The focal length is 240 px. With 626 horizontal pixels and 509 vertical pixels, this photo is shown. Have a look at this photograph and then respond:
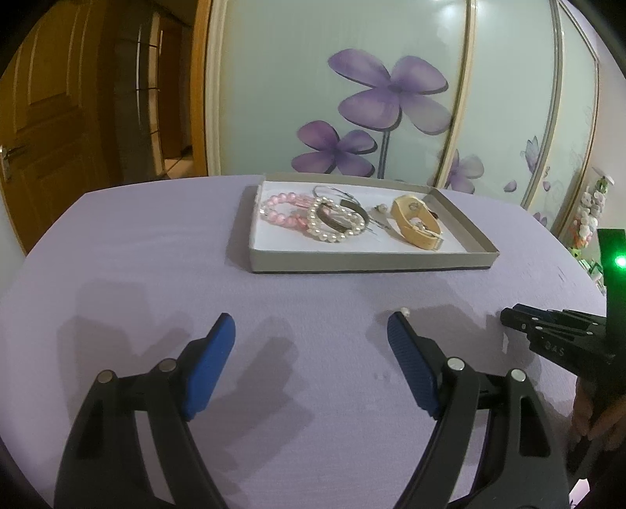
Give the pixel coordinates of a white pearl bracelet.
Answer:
(333, 223)

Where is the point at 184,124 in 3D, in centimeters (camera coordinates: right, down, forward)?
(-173.7, -178.3, 258.6)

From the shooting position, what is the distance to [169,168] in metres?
2.45

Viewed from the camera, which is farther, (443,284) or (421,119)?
(421,119)

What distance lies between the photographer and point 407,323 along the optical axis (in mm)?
100

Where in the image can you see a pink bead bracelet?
(280, 212)

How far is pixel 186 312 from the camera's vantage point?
0.17 metres

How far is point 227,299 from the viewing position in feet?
0.61

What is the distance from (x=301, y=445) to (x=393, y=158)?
2.746 ft

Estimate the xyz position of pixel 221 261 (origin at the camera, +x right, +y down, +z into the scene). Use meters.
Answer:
(-0.088, 0.005, 0.222)

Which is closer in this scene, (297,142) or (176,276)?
(176,276)

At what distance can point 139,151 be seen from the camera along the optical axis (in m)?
1.65

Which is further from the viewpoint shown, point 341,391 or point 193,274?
point 193,274

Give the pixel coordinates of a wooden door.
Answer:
[47,118]

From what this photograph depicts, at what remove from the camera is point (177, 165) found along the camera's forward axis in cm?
255.2

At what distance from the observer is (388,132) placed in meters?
0.69

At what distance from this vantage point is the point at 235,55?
0.47m

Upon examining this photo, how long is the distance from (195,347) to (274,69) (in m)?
0.71

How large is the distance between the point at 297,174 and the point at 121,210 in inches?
11.19

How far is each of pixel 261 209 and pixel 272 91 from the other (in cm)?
49.8
